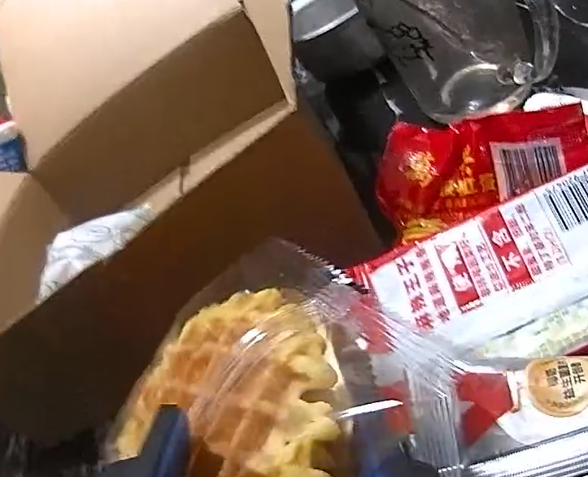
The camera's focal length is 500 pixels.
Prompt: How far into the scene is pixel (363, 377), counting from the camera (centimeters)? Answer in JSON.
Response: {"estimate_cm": 11.2}

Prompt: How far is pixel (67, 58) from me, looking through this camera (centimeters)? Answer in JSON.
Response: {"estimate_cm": 39.7}

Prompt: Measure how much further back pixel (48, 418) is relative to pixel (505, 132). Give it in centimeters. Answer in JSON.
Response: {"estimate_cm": 8.5}

